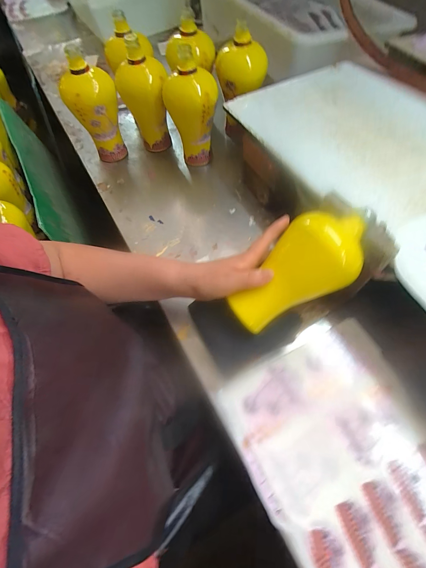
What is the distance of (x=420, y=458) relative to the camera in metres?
0.342

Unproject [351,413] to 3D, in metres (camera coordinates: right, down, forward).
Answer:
(0.195, 0.183, 0.372)

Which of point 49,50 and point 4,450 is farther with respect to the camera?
point 49,50

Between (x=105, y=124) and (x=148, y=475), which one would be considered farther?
(x=105, y=124)

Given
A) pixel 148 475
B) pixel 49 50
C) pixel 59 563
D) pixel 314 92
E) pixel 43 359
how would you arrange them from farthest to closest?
pixel 49 50
pixel 314 92
pixel 148 475
pixel 43 359
pixel 59 563

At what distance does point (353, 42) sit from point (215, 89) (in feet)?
1.045

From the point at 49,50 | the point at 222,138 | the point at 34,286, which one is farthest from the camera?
the point at 49,50

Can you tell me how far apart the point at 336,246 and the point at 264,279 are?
3.73 inches

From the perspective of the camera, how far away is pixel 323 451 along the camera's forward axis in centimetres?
35.4

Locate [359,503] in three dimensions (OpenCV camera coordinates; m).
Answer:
(0.184, 0.276, 0.331)

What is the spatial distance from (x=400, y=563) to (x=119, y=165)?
821 mm

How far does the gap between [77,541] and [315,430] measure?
302 mm

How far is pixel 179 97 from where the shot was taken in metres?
0.492

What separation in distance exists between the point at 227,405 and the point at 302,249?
245mm

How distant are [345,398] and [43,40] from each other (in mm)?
1338

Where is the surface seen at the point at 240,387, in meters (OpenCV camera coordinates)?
(0.041, 0.154, 0.392)

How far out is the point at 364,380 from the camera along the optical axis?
0.395 m

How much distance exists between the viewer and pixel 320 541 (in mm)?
316

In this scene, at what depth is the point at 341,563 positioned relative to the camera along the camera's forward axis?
30.8 cm

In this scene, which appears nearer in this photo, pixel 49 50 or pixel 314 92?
pixel 314 92

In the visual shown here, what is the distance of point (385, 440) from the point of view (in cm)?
35.4

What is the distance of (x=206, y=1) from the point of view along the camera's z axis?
63.9 cm

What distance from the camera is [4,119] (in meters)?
0.675
